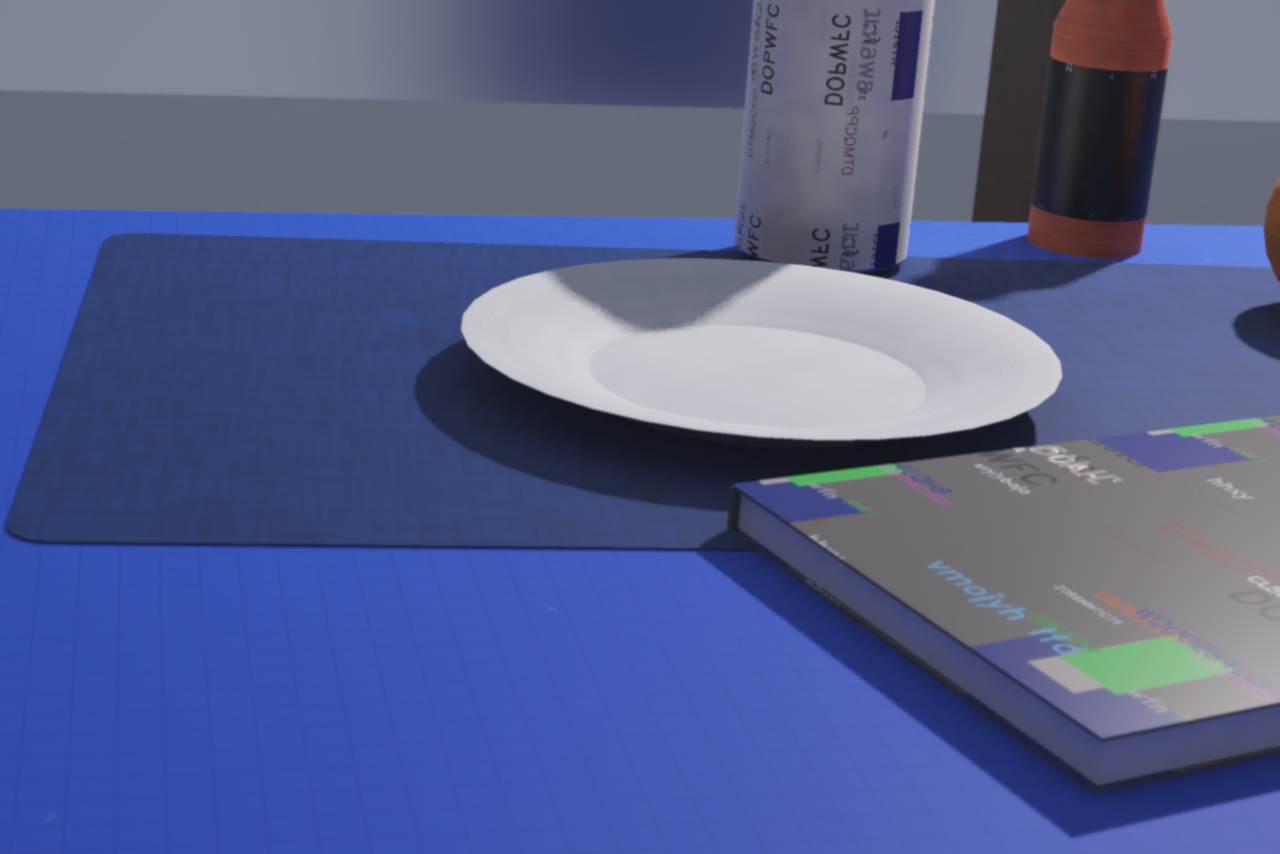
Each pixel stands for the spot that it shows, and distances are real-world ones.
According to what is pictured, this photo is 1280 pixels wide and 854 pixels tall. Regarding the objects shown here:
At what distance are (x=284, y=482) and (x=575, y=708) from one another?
14.7 centimetres

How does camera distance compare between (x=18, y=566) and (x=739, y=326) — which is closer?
(x=18, y=566)

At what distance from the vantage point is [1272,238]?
0.818 meters

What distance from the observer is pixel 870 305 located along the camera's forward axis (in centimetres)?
76.4

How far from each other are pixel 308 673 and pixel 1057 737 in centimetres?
16.3

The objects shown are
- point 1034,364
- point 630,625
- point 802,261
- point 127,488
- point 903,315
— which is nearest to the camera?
point 630,625

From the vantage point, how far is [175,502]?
58.5cm

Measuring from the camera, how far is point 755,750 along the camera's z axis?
0.477 m

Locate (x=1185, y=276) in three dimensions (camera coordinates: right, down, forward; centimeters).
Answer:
(21.2, -5.8, 87.6)

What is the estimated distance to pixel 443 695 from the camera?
49.1 centimetres

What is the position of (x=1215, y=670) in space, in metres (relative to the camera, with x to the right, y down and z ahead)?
(0.127, 0.054, 0.497)

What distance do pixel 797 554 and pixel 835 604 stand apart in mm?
22

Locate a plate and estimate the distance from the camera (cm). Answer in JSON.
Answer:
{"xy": [761, 351], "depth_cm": 73.1}

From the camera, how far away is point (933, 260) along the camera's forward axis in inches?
34.39

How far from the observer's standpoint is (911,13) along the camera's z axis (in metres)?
0.808

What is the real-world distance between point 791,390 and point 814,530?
13.9 centimetres

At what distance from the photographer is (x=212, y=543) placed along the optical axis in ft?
1.841

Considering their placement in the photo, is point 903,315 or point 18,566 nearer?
point 18,566
